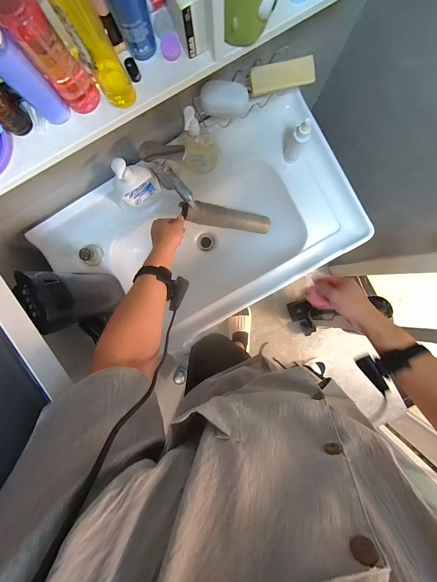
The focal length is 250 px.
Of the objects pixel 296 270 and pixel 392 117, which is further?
pixel 392 117

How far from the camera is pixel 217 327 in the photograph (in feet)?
4.482

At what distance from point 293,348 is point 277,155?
1.069m

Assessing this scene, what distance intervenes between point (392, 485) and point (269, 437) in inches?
4.33

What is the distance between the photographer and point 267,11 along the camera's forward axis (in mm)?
295

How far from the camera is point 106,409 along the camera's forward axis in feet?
0.835

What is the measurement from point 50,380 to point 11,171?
303 millimetres

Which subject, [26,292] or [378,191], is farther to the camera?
[378,191]

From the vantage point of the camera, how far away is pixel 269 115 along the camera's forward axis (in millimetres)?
650

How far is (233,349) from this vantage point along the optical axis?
74.5 cm

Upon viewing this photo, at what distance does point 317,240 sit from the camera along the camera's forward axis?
70.0 cm

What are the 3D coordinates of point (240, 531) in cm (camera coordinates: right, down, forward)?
(1.4, 15.7, 16.5)

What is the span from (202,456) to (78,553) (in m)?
0.095

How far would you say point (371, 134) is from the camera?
82.4 centimetres

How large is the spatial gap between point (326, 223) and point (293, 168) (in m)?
0.176

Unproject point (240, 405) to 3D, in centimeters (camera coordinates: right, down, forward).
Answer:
(2.5, 13.3, 29.5)

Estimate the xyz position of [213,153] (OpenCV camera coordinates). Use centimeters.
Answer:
(-1.2, -34.1, 62.7)

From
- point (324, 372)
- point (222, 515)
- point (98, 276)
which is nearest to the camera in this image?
point (222, 515)

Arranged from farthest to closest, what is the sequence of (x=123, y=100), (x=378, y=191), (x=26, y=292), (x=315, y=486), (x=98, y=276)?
(x=378, y=191) > (x=98, y=276) > (x=26, y=292) > (x=123, y=100) > (x=315, y=486)

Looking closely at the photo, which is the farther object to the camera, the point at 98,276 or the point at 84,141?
the point at 98,276

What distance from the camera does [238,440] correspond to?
230 mm

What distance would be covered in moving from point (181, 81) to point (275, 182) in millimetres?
412

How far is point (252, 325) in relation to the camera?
143.9cm
